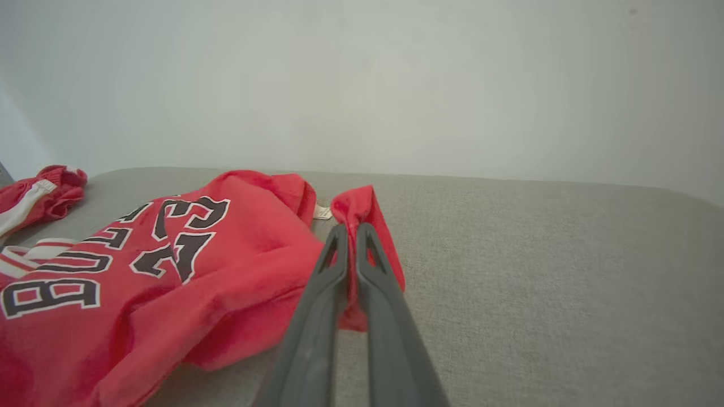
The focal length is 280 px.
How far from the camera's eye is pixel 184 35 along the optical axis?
1.804 feet

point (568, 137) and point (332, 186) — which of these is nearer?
point (332, 186)

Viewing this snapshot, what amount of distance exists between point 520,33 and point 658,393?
0.48 meters

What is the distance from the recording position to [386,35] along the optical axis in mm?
461

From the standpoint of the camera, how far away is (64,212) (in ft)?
1.24

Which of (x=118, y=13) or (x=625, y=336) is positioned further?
(x=118, y=13)

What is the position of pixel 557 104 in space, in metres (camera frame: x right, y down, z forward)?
(0.317, -0.197, 0.445)

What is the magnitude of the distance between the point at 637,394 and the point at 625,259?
12.7cm

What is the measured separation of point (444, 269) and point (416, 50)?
402mm

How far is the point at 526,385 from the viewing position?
156 millimetres

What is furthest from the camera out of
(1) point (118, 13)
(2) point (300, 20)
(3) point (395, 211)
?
(1) point (118, 13)

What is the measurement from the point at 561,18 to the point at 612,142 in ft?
0.70

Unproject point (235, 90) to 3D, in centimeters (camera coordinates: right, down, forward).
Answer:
(-27.1, -28.5, 58.2)

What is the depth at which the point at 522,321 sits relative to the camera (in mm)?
188

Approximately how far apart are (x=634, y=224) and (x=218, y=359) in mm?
387

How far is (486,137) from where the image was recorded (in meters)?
0.50

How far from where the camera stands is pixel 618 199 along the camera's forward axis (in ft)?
1.05

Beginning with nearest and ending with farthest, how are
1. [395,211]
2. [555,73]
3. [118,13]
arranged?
[395,211] → [555,73] → [118,13]

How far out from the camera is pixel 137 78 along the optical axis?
631 mm

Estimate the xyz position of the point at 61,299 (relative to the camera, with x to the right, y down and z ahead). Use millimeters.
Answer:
(-199, 49, 173)

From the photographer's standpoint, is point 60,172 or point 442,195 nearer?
point 442,195

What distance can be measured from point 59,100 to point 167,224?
3.027 feet

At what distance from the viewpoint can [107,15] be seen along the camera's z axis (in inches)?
22.41
